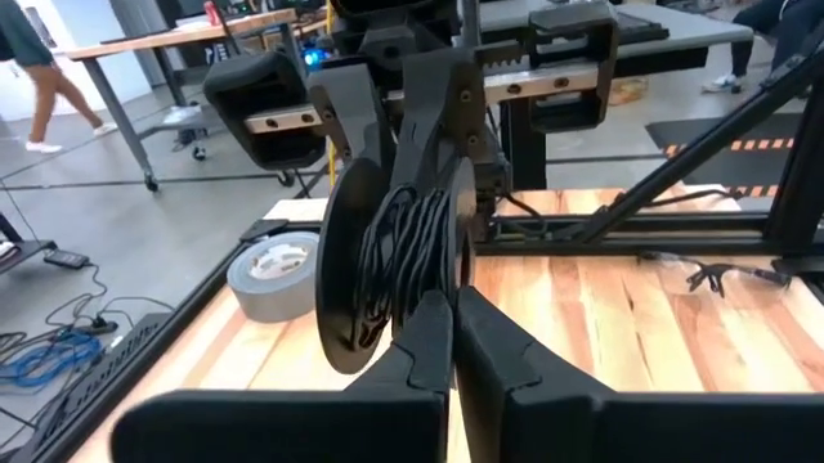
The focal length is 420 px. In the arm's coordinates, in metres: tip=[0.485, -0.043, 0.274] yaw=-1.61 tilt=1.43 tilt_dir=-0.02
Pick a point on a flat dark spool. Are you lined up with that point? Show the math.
Flat dark spool: at (374, 277)
Where the gripper would land if lowered vertically: (453, 307)
Offset right in the image ≈ -0.021 m
Offset up in the image ≈ 0.010 m
Image right, in the arm's axes = (cos(yaw), sin(yaw)) = (cos(-1.61), sin(-1.61)) = (-0.039, -0.999)
Image up, in the arm's axes = (-sin(yaw), cos(yaw)) = (0.999, -0.039)
Move = offset right × image right + offset up × image up = -0.021 × (-0.039, -0.999) + 0.010 × (0.999, -0.039) = (0.011, 0.021) m
Target = tip + move = (0.485, -0.043) + (0.011, 0.021) = (0.496, -0.022) m
Distance to move = √(0.011² + 0.021²) = 0.024 m
Lined up (within 0.02 m)? 0.024 ≥ 0.02, so no
